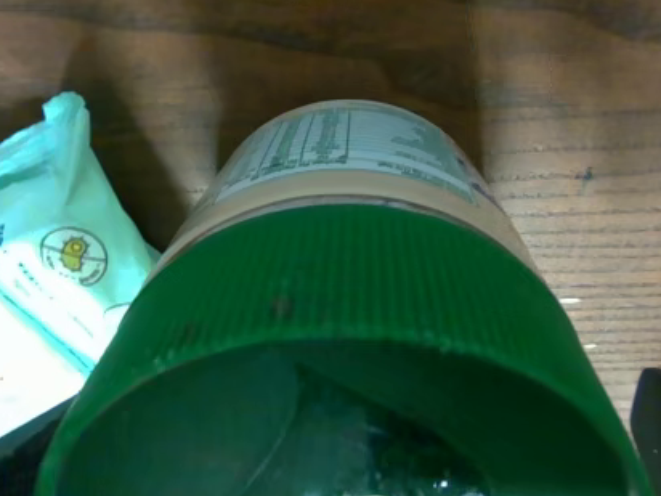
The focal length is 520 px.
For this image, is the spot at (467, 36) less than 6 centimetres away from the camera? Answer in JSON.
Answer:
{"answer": false}
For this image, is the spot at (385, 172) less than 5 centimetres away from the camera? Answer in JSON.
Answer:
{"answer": false}
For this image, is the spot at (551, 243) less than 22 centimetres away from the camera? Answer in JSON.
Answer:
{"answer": true}
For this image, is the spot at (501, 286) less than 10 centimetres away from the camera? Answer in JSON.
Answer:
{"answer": true}
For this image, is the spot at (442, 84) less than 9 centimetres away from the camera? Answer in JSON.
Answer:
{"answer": false}
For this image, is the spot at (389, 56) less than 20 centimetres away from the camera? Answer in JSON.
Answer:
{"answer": true}
